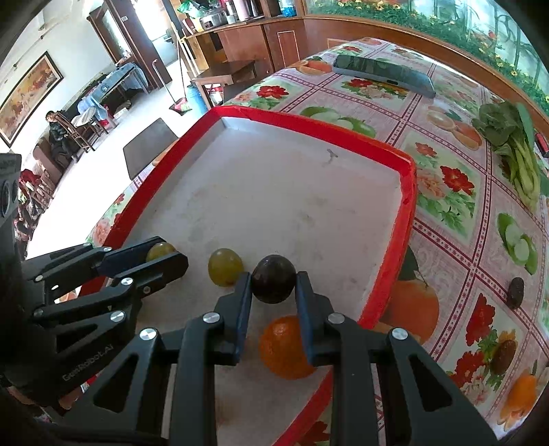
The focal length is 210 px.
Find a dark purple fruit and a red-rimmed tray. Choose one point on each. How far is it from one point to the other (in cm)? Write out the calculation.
Dark purple fruit: at (273, 279), depth ≈ 11.1 cm
Red-rimmed tray: at (408, 206), depth ≈ 11.5 cm
Gap across the image ≈ 9.6 cm
Depth gap = 11.5 − 11.1 = 0.4 cm
Straight-line distance = √(gap across the image² + depth gap²) = √(9.6² + 0.4²) = 9.6 cm
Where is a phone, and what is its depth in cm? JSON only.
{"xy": [381, 74], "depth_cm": 22.1}
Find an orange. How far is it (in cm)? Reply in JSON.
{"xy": [283, 347], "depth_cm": 9.1}
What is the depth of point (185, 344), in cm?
6.1
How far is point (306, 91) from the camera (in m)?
0.232
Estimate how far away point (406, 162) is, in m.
0.128
